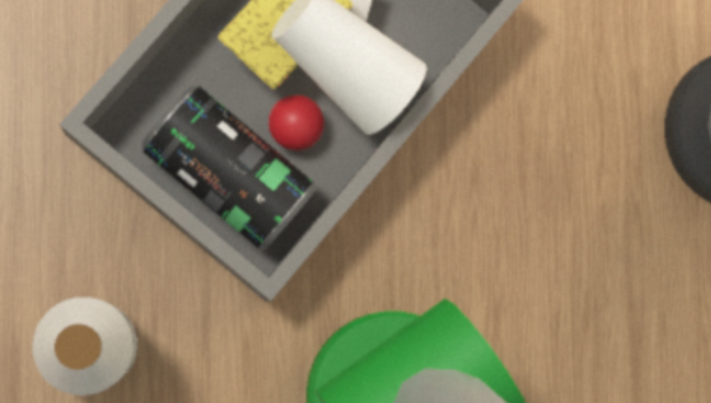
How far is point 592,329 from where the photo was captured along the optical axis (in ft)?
4.653

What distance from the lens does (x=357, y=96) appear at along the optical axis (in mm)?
1306

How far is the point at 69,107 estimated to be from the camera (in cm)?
139.1

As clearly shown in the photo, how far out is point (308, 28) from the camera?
1289 millimetres

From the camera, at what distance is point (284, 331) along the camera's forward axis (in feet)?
4.576

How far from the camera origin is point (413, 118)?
1340 millimetres

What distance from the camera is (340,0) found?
52.43 inches

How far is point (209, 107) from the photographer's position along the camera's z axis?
4.402 feet
